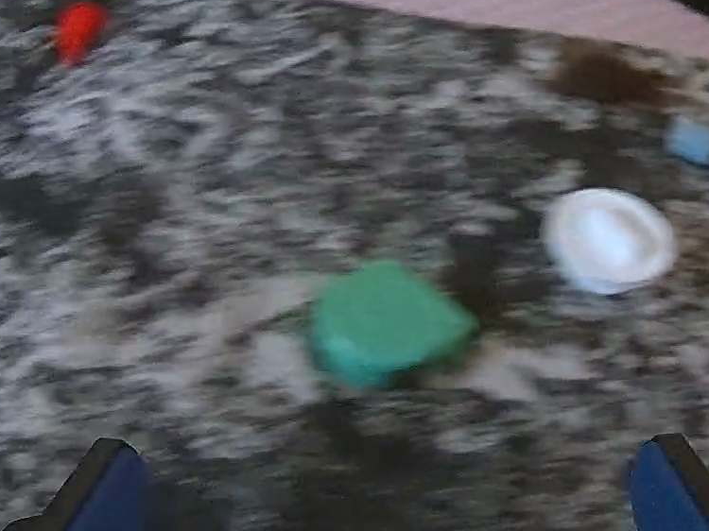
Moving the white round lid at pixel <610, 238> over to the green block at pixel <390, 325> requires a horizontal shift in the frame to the left.
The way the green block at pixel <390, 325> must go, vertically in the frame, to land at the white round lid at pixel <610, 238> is up.
